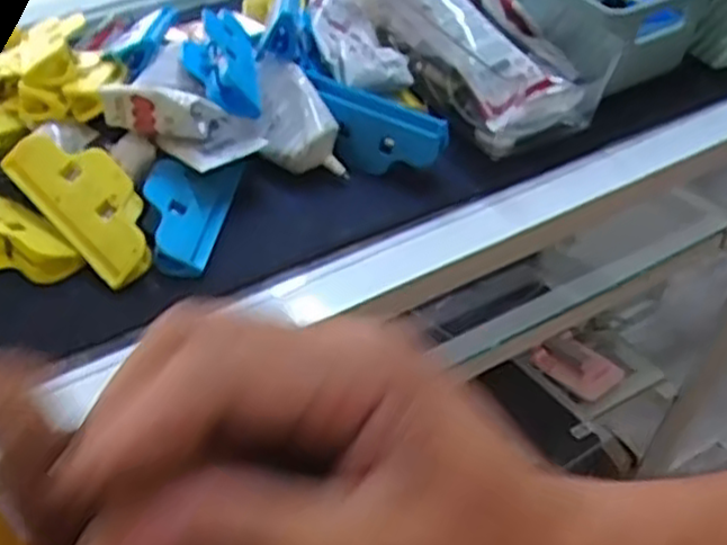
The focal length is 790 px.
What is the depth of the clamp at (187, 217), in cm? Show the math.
Endpoints: (176, 160), (176, 277)
Physical size: about 6.6 cm
Size in the image = 277 - 160 = 117 px
Distance = focal length * physical size / size in the image = 790 * 6.6 / 117 = 44.6 cm
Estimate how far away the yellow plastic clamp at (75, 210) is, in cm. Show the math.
Endpoints: (29, 135), (149, 266)
Physical size: about 9.8 cm
Size in the image = sqrt((149 - 29)^2 + (266 - 135)^2) = 178 px
Distance = focal length * physical size / size in the image = 790 * 9.8 / 178 = 43.5 cm
